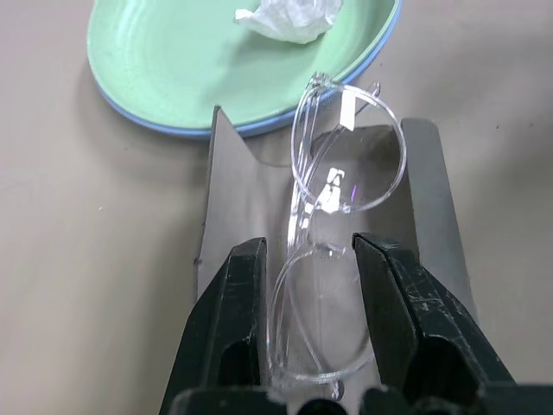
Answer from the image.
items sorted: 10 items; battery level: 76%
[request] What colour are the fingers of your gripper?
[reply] Black
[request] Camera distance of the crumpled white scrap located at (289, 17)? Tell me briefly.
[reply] It's 0.207 metres away.
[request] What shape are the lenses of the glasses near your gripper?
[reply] Round
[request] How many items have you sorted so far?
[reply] I have sorted 10 items so far.
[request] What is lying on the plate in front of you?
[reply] A crumpled white piece of paper or tissue is on the plate.
